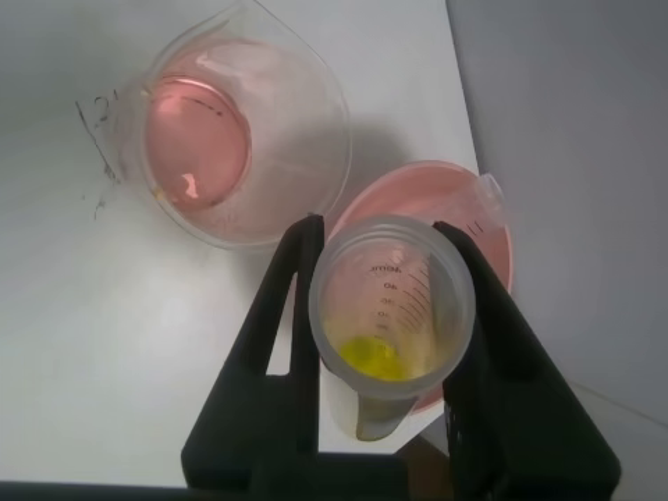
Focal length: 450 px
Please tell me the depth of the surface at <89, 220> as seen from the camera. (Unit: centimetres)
Approximately 22.9cm.
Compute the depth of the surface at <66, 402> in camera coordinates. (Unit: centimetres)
Approximately 23.8cm.
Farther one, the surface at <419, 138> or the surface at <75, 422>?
The surface at <419, 138>.
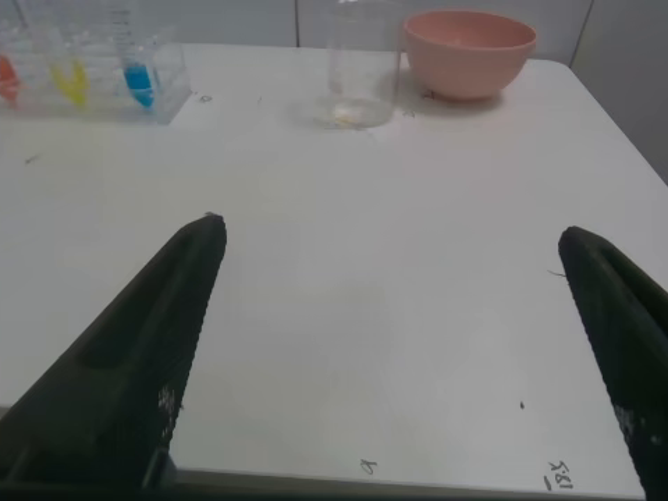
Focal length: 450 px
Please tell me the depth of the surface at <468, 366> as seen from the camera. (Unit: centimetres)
Approximately 25.7cm.
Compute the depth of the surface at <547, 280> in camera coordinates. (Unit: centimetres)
Approximately 30.8cm.
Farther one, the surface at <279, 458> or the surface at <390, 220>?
The surface at <390, 220>.
